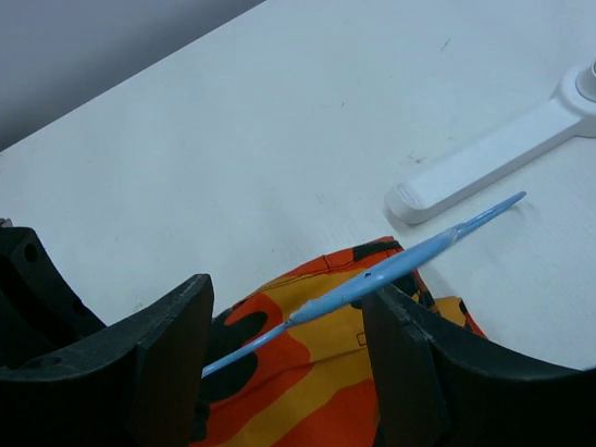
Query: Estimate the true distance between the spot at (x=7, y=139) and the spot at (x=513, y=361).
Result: About 24.4 inches apart.
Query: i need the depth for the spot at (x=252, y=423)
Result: Depth: 10.2 inches.
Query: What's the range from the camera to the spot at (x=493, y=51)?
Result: 15.8 inches.
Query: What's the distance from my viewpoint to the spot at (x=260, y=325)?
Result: Roughly 10.2 inches.
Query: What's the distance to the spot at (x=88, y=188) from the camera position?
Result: 17.1 inches or so.
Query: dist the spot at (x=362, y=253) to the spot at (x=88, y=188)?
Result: 12.1 inches
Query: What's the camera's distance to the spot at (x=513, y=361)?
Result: I'd estimate 2.9 inches.
